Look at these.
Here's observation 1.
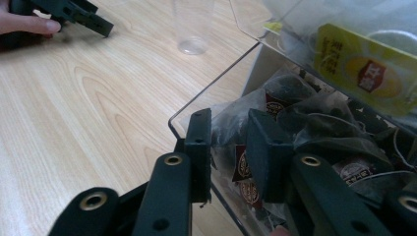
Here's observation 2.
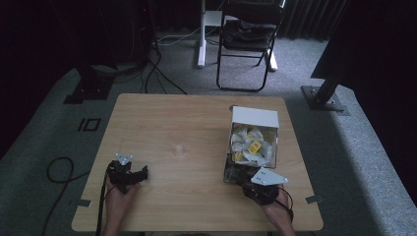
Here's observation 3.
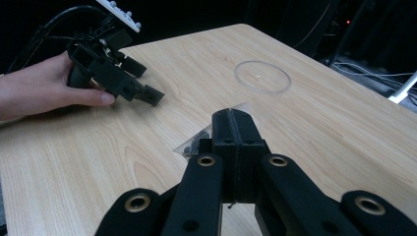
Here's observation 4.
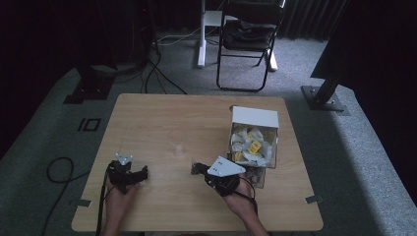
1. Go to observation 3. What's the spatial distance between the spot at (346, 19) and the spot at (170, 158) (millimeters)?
They're about 2052 millimetres apart.
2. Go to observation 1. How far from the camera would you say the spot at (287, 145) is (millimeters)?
It's roughly 73 millimetres from the lens.
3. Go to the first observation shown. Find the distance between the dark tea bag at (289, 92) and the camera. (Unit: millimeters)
It's roughly 139 millimetres from the lens.
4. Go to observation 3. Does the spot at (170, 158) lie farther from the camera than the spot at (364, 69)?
No.
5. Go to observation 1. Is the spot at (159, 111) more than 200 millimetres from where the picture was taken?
Yes.
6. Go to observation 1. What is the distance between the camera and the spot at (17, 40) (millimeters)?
Maybe 317 millimetres.
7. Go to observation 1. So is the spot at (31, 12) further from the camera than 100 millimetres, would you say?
Yes.
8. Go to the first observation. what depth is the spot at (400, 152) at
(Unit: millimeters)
106 millimetres.
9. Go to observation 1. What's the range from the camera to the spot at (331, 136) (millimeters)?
Its depth is about 118 millimetres.
